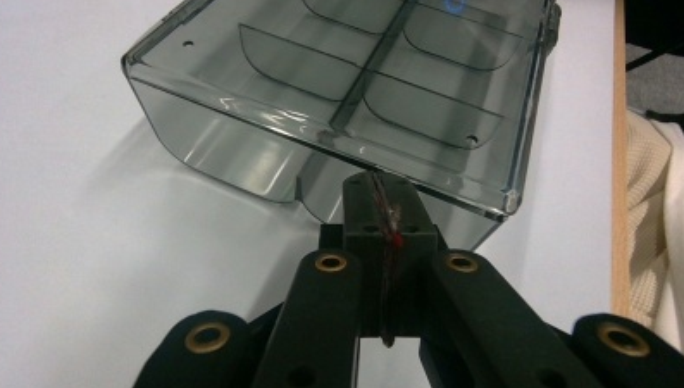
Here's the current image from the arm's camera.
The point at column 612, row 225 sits six inches from the camera.
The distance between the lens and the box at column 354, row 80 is seven inches.
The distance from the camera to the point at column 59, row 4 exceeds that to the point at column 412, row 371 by three inches.
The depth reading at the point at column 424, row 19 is nine inches.
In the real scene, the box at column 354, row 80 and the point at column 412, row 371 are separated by five inches, point to point.
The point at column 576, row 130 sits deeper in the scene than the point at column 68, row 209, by two inches.
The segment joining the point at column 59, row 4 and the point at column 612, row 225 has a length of twelve inches.
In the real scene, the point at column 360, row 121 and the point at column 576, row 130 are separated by four inches, point to point.
